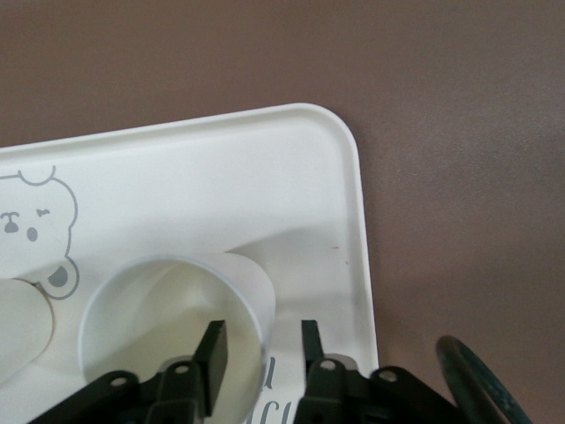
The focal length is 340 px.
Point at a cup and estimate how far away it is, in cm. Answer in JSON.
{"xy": [147, 317], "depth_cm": 17.9}
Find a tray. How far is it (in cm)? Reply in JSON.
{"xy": [259, 185], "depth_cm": 20.7}
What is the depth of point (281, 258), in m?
0.21
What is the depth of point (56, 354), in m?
0.23
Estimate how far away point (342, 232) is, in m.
0.20
